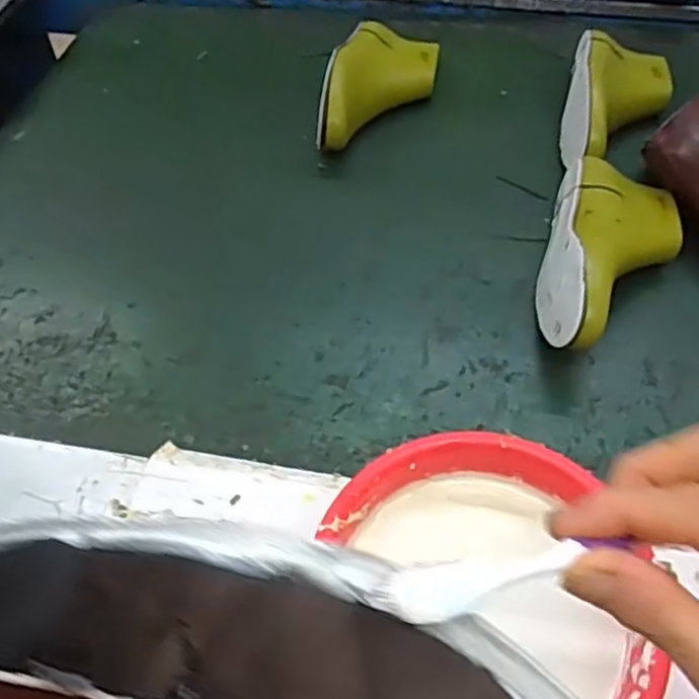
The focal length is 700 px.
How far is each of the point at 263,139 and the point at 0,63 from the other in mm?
629

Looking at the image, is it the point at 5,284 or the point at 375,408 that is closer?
the point at 375,408

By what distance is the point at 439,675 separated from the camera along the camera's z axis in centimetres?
21.4

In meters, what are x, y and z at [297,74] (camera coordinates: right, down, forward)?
(-0.067, -0.353, 0.901)

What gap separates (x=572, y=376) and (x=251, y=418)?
0.896 ft

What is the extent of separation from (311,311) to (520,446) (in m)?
0.276

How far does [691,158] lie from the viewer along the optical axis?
2.142 ft

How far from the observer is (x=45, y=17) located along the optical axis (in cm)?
119.1

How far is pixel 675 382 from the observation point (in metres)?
0.591

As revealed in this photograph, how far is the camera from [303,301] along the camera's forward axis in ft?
2.172

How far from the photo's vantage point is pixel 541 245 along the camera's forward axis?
0.685 metres

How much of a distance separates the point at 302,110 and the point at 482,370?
437 mm

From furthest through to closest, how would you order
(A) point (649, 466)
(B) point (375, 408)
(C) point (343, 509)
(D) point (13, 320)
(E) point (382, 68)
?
(E) point (382, 68), (D) point (13, 320), (B) point (375, 408), (C) point (343, 509), (A) point (649, 466)

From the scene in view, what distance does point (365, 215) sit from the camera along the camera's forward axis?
0.748m

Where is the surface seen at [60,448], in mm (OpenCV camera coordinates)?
(-213, 73, 517)

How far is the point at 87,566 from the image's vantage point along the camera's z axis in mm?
211

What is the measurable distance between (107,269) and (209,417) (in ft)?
0.706

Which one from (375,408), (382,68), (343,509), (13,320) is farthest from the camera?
(382,68)

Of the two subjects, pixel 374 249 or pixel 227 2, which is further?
pixel 227 2

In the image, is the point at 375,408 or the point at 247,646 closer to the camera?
the point at 247,646

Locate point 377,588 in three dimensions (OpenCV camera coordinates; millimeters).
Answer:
(8, 72, 211)

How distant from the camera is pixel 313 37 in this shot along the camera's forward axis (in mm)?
967

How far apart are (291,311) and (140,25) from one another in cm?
60.5
